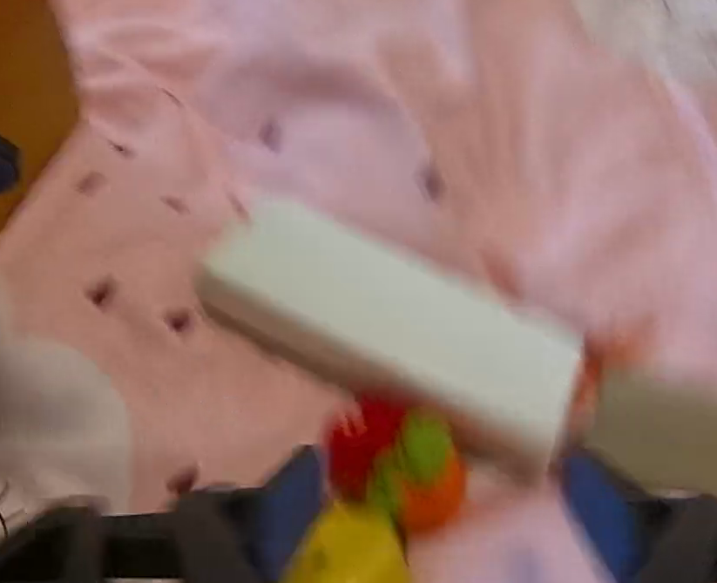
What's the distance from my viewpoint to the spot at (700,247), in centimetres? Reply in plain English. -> The distance between the lens and the spot at (700,247) is 31.7 centimetres.
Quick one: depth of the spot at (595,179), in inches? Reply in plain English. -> In camera coordinates, the spot at (595,179) has a depth of 13.6 inches.
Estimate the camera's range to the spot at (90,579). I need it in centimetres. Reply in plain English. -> The camera is separated from the spot at (90,579) by 6.9 centimetres.
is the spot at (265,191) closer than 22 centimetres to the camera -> nope
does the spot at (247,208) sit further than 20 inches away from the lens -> nope
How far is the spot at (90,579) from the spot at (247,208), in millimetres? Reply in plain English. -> A string stretched from the spot at (90,579) to the spot at (247,208) would measure 287 millimetres.
